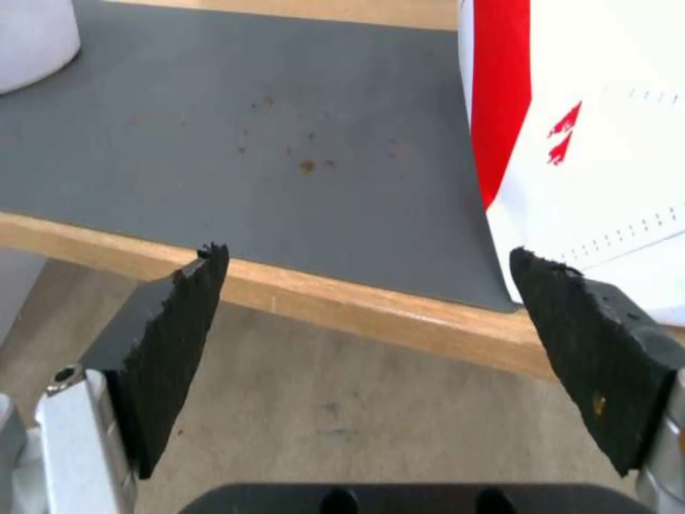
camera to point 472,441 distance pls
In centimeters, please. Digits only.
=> 92.3
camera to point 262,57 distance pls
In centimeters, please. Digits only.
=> 46.0
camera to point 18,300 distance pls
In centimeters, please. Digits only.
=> 121.7
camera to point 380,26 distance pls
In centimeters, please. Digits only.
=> 52.7
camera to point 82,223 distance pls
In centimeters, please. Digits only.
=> 28.1
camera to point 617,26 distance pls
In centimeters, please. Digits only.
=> 15.6
